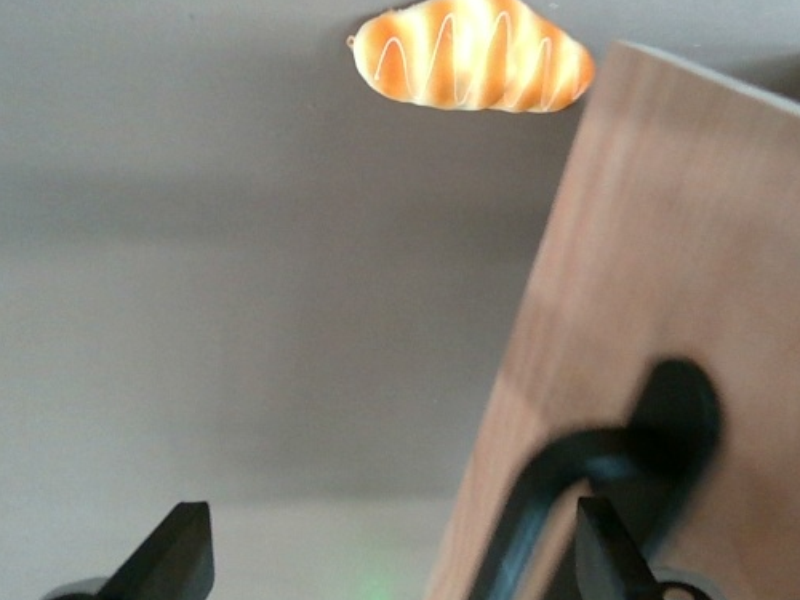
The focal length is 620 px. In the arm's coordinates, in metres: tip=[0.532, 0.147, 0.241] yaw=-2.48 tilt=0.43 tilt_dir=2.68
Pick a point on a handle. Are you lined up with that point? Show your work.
Handle: pixel (640, 448)
Going straight down, the gripper lands at: (334, 161)
Offset right in the image ≈ 0.065 m
Offset up in the image ≈ 0.007 m, ignoring height (the point only appears below the landing spot because of the viewpoint)
Image right, in the arm's axes = (cos(yaw), sin(yaw)) = (cos(-2.48), sin(-2.48)) = (-0.789, -0.614)
Image up, in the arm's axes = (-sin(yaw), cos(yaw)) = (0.614, -0.789)
Move = offset right · image right + offset up · image up = 0.065 · (-0.789, -0.614) + 0.007 · (0.614, -0.789) = (-0.047, -0.045) m
Target = tip + move = (0.532, 0.147) + (-0.047, -0.045) = (0.485, 0.102) m
Length of the move = √((-0.047)² + (-0.045)²) = 0.065 m
Lined up (within 0.02 m)? 0.065 ≥ 0.02, so no
